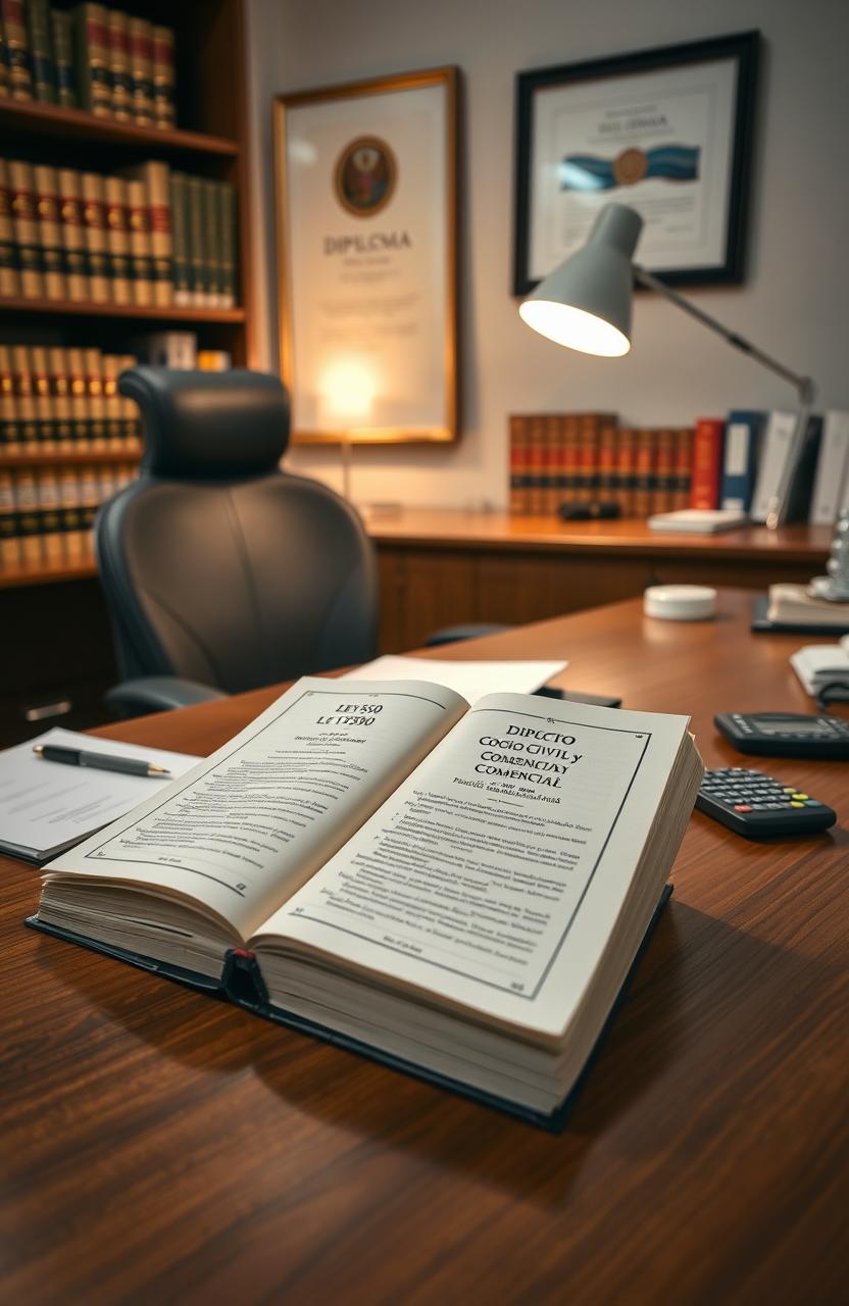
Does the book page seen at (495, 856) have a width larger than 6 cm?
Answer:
yes
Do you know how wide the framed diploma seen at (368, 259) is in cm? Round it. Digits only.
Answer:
32
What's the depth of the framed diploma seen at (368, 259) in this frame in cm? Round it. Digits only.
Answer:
276
